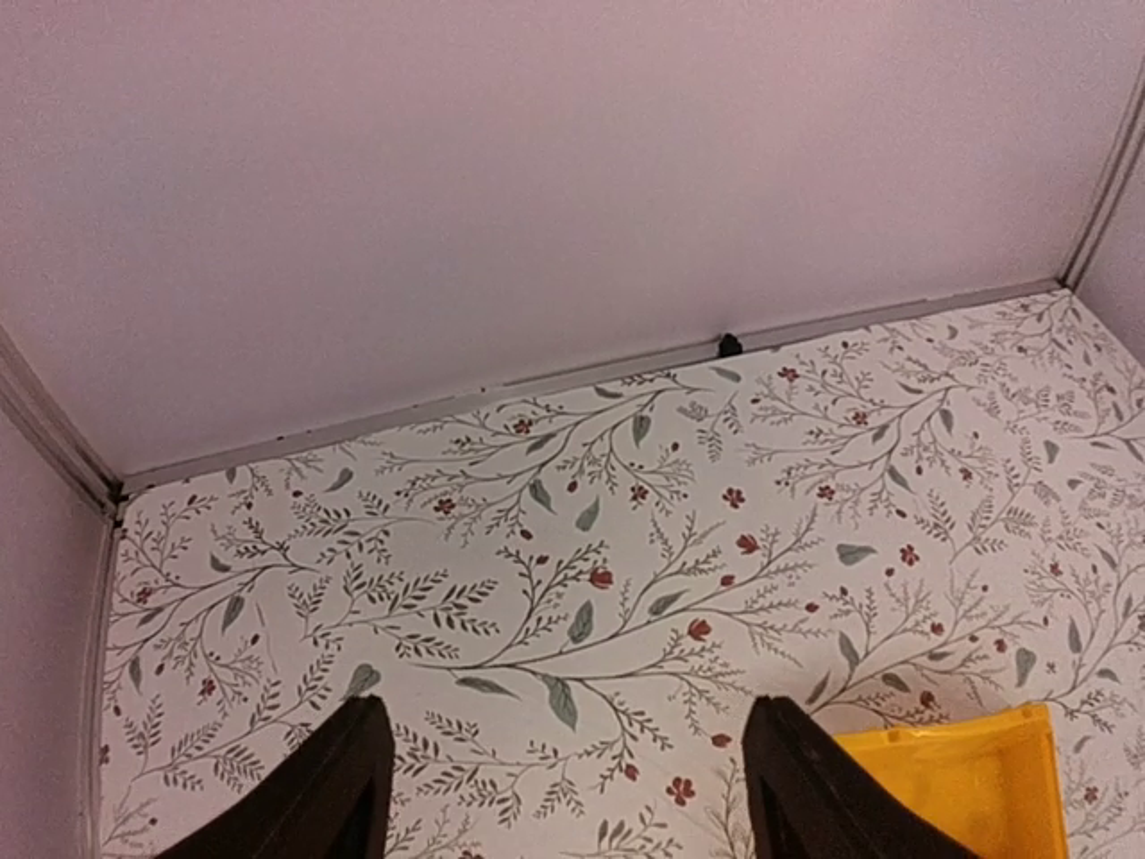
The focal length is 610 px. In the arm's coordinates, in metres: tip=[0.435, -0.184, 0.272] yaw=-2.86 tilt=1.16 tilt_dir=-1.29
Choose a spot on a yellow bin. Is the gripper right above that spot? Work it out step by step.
Yellow bin: pixel (979, 777)
Spot straight below the gripper: (576, 822)
Gap right in the image: about 0.259 m
Gap up in the image: about -0.009 m (as if seen from straight overhead; perspective puts the point's pixel above the landing spot)
Image right, in the arm's axes = (cos(yaw), sin(yaw)) = (cos(-2.86), sin(-2.86)) = (-0.961, -0.278)
Image up, in the arm's axes = (-sin(yaw), cos(yaw)) = (0.278, -0.961)
Move = gap right * image right + gap up * image up = 0.259 * (-0.961, -0.278) + (-0.009) * (0.278, -0.961) = (-0.251, -0.063) m
New position = tip + move = (0.435, -0.184) + (-0.251, -0.063) = (0.184, -0.247) m
Length of the move = sqrt((-0.251)^2 + (-0.063)^2) = 0.259 m
Lined up (within 0.02 m)? 0.259 >= 0.02, so no
